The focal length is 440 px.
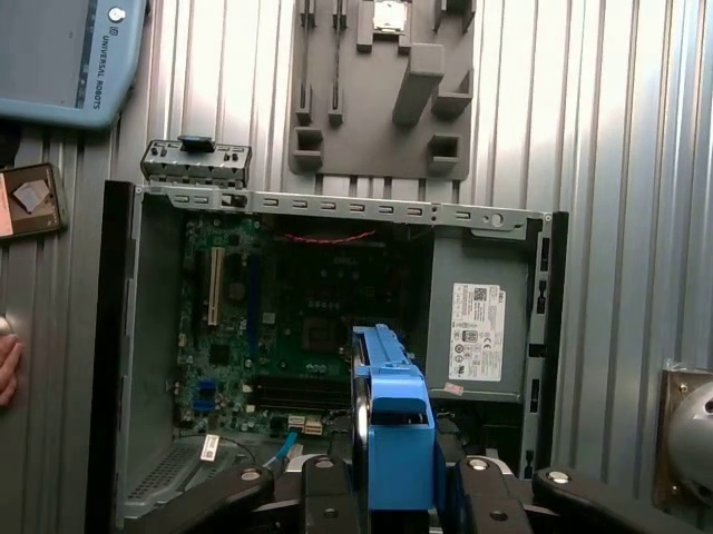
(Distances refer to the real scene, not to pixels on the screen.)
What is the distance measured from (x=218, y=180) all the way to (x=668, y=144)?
0.511 metres

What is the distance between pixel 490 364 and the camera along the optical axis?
1.160 feet

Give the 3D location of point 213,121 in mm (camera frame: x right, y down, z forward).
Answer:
(-166, -175, 510)

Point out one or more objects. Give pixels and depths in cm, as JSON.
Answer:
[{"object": "motherboard", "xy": [279, 323], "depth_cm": 49.1}]

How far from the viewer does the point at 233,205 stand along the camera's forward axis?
33.6cm

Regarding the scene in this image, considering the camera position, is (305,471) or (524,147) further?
(524,147)

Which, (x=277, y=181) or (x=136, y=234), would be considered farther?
(x=277, y=181)

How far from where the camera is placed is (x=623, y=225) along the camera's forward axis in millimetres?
513

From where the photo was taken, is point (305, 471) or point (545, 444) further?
point (545, 444)

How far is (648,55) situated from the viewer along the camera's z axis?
515 mm

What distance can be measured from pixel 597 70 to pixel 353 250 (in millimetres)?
359

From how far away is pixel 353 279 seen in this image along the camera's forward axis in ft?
1.609

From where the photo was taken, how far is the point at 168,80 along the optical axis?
50.9 centimetres

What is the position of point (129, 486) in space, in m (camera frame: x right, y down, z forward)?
(-0.196, 0.185, 0.377)

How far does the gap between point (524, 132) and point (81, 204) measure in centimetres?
52.1

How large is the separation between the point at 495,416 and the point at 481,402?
16 millimetres

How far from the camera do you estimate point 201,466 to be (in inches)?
17.39

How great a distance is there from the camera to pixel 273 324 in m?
0.491
